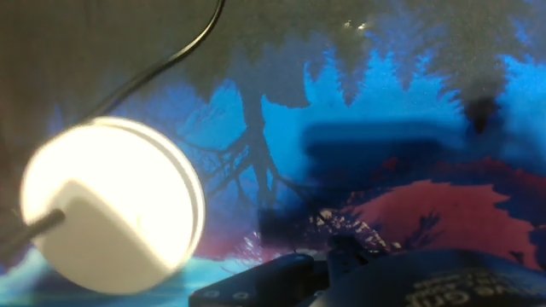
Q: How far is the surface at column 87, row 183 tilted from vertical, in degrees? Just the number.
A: 86
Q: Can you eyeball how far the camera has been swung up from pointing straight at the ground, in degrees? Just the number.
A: 14
